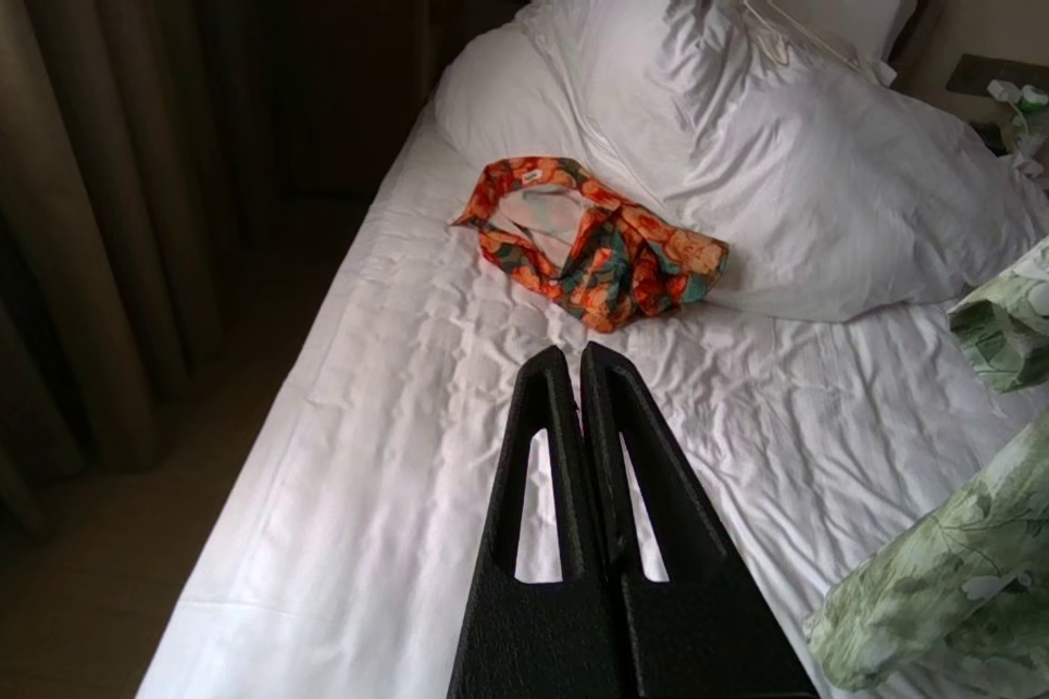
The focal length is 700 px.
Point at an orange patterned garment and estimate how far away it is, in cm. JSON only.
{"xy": [571, 237], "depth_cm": 111.4}
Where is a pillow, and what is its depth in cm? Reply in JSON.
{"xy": [865, 208], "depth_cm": 108.2}
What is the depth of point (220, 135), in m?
1.753
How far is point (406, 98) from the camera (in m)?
1.967
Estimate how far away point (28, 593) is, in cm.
117.6
